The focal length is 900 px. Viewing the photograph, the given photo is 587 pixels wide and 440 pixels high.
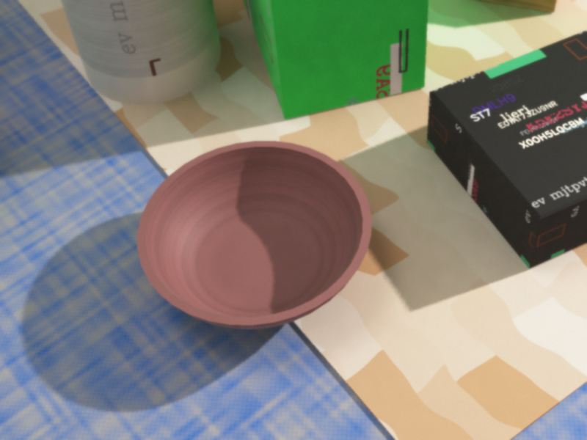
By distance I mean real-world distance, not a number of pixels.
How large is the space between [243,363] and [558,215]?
114 millimetres

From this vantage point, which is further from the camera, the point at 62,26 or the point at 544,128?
the point at 62,26

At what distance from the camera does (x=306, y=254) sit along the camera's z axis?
31.8 centimetres

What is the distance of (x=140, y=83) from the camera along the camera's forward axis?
1.213 ft

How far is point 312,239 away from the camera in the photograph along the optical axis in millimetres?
322

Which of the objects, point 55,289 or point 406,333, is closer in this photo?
point 406,333

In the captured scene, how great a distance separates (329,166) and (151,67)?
3.71 inches

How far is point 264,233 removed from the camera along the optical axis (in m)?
0.325

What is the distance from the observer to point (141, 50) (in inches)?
14.05

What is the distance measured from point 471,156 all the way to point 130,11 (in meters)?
0.139

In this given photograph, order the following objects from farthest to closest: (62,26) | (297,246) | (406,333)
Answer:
1. (62,26)
2. (297,246)
3. (406,333)

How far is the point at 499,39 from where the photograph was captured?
387 millimetres

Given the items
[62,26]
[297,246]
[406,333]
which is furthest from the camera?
[62,26]

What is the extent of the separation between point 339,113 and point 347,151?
0.022 meters

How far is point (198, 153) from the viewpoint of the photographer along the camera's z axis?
359mm

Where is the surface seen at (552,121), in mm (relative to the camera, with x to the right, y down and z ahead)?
(91, -35, 315)

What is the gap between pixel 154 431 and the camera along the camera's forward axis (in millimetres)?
285

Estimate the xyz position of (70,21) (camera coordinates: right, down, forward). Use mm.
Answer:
(-90, -80, 363)

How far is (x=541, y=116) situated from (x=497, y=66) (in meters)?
0.030

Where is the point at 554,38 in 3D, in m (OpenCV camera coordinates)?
(0.112, -0.078, 0.385)

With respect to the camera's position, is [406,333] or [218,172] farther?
[218,172]

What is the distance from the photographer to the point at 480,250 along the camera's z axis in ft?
1.043

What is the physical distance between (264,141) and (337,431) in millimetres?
108
